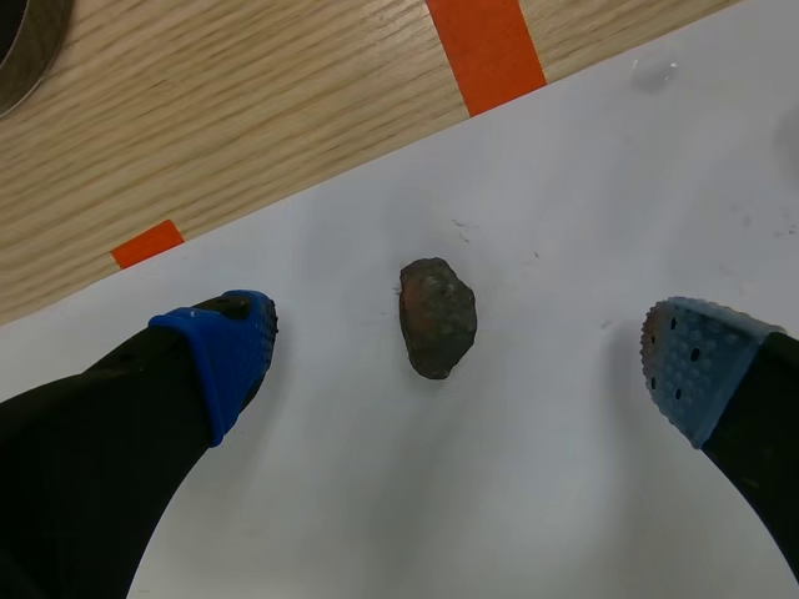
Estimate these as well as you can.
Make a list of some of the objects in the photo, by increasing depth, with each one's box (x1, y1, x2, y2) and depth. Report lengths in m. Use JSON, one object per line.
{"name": "dark brown rock", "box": [400, 258, 477, 379], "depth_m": 0.116}
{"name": "white paper sheet", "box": [0, 0, 799, 599], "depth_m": 0.142}

